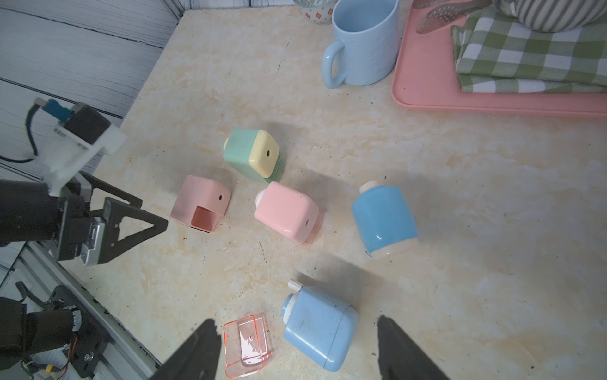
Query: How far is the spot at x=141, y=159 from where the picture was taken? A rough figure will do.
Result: Approximately 0.49 meters.
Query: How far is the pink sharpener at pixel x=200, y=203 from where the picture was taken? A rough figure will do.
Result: Approximately 0.33 meters.
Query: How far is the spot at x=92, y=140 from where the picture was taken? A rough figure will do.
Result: Approximately 0.22 meters.
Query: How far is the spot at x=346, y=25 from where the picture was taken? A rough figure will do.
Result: Approximately 0.32 meters.
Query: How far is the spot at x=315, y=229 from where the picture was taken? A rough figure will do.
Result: Approximately 0.30 meters.
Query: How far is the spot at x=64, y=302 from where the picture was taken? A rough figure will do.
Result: Approximately 0.41 meters.
